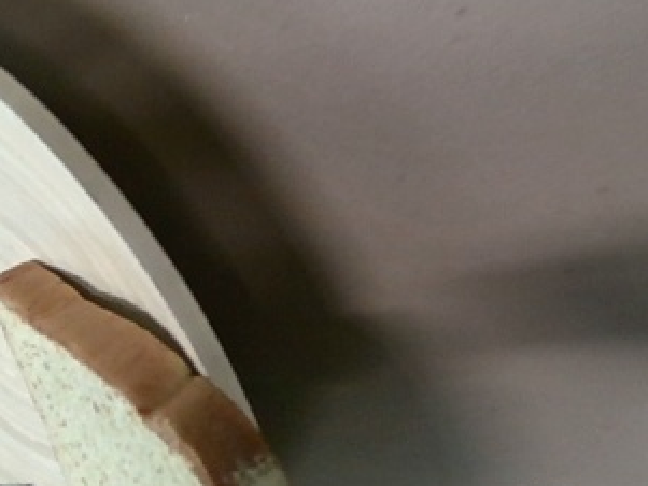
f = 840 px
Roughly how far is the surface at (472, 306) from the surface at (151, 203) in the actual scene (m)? 0.108m
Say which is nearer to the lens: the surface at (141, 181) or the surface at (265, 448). the surface at (265, 448)
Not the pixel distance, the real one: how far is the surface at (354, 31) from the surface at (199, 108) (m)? 0.059m
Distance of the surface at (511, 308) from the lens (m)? 0.205m
